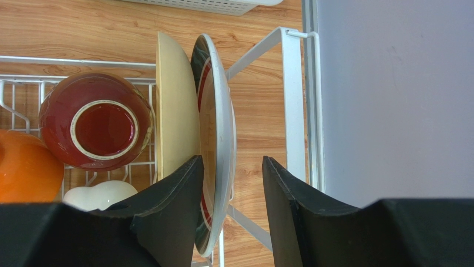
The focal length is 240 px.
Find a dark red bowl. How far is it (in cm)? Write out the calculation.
Pixel: (96, 115)
Edge pixels: (57, 84), (134, 159)
Apparent size = sqrt((134 - 57)^2 + (159 - 84)^2) = 107 px
Physical size: about 11.0 cm
Depth = focal length * physical size / apparent size = 240 * 11.0 / 107 = 24.7 cm
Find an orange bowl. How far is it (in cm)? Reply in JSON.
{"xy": [32, 169], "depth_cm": 23.2}
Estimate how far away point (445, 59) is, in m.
0.288
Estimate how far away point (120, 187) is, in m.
0.258
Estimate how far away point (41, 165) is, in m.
0.240
